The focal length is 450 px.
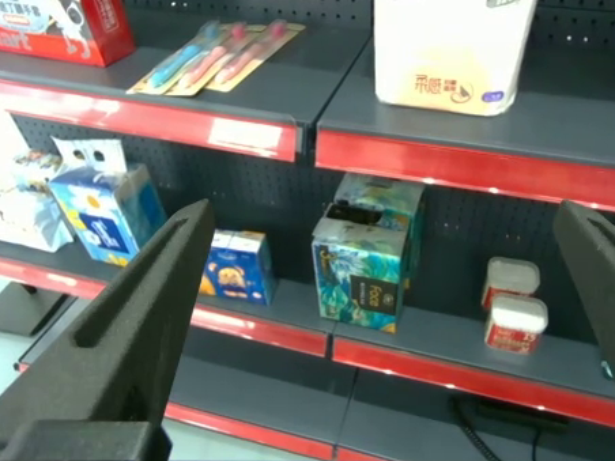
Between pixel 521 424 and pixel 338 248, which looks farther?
pixel 521 424

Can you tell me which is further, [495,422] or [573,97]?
[495,422]

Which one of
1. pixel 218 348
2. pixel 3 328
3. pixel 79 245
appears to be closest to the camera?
pixel 79 245

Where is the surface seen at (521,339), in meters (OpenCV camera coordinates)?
(0.337, 0.172, 0.668)

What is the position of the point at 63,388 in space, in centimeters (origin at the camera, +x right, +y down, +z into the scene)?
(-3.9, 2.6, 7.6)

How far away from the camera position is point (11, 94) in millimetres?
605

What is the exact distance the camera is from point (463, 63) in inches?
17.65

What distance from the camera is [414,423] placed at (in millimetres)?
956

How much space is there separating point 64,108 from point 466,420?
0.93m

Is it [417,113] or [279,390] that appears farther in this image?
[279,390]

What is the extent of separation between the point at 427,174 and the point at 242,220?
21.33 inches

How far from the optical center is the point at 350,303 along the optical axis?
711mm

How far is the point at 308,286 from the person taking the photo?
808 mm

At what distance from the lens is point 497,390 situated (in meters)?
0.67

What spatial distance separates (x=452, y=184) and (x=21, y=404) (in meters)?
0.43

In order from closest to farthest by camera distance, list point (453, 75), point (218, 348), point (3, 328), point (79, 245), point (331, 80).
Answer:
1. point (453, 75)
2. point (331, 80)
3. point (79, 245)
4. point (218, 348)
5. point (3, 328)

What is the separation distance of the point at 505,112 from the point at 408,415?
0.73 metres

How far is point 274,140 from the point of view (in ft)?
1.64

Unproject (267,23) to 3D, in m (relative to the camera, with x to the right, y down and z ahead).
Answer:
(-0.060, -0.322, 0.707)

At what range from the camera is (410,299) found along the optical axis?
777mm

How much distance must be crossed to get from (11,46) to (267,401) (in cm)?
78.6

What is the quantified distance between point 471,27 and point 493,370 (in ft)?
1.65

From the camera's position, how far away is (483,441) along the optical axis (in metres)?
0.92
